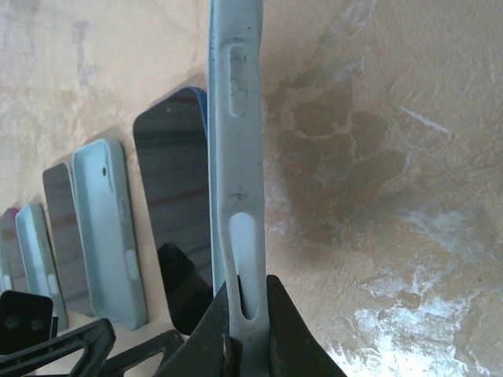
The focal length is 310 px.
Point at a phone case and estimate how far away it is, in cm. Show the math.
Pixel: (98, 164)
Edges: (94, 142), (121, 325)
Span in pixels = sqrt((121 - 94)^2 + (325 - 142)^2) = 185 px
Real span: about 15.4 cm
Depth = focal length * real span / span in pixels = 310 * 15.4 / 185 = 25.8 cm
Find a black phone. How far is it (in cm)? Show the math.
Pixel: (168, 131)
Edges: (169, 96), (177, 329)
Span in pixels = sqrt((177 - 169)^2 + (329 - 96)^2) = 233 px
Real span: about 14.9 cm
Depth = focal length * real span / span in pixels = 310 * 14.9 / 233 = 19.8 cm
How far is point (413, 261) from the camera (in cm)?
11.8
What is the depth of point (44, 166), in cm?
34.3
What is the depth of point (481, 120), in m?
0.101
